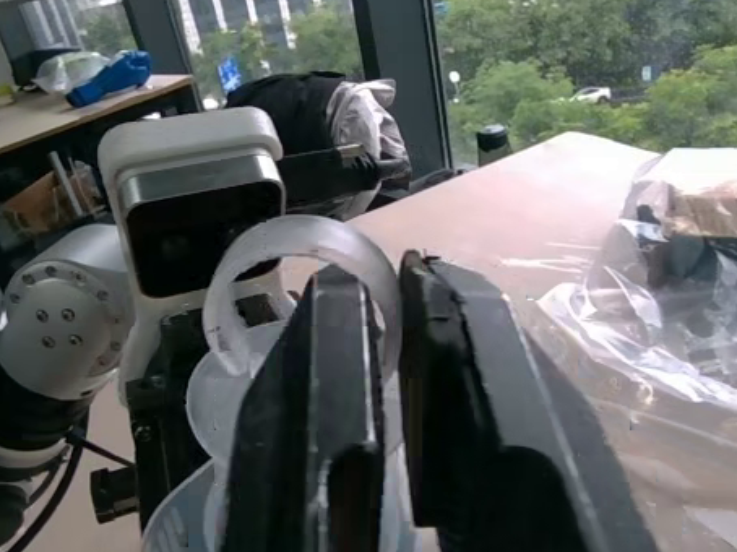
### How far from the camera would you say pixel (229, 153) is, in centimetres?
16.6 cm

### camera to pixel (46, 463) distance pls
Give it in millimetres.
308 mm

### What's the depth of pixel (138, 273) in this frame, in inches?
6.6 in

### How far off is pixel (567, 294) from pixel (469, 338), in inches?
16.4 in

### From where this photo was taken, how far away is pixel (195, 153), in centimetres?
16.3 cm

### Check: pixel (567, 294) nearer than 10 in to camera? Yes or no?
no

